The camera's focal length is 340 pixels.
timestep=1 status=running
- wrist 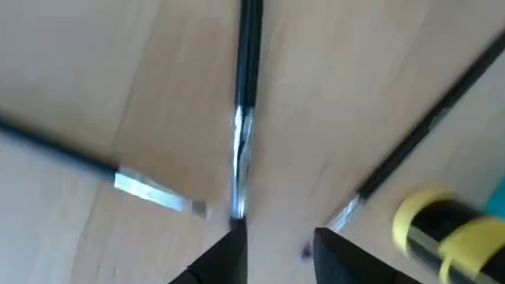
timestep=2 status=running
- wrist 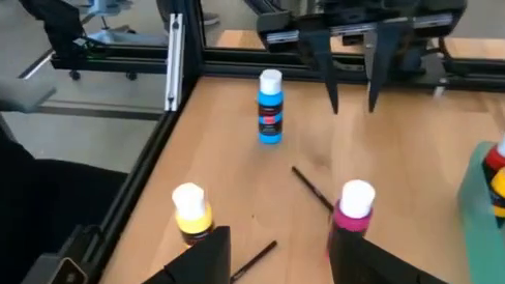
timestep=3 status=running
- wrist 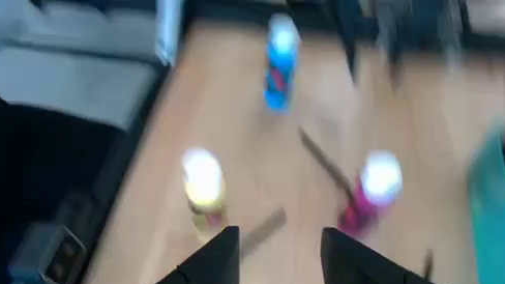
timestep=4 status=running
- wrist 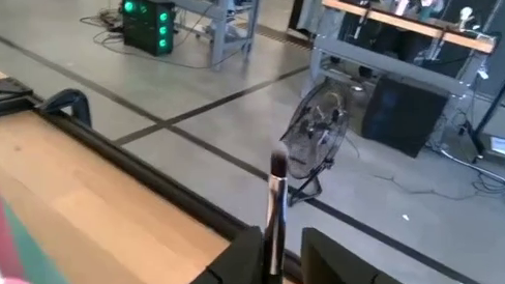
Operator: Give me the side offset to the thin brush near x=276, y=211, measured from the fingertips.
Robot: Roughly 4 mm to the left for the thin brush near x=276, y=211.
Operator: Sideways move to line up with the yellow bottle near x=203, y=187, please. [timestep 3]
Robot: 49 mm to the left to line up with the yellow bottle near x=203, y=187.
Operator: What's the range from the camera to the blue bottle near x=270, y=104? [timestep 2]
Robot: About 428 mm from the camera.
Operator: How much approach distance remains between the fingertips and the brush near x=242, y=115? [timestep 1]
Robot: Roughly 32 mm ahead of the tips.
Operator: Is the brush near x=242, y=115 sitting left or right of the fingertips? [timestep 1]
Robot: Going by the photo, left.
